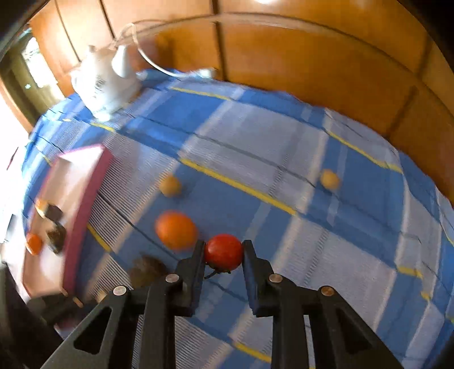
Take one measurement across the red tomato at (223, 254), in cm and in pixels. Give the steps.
Real span ≈ 2.6 cm
Edges: (223, 272), (224, 233)
Span in the image = √((224 - 223)² + (272 - 233)²) = 39 px
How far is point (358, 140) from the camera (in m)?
0.223
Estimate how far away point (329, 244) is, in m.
0.166
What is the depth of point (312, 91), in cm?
26.4
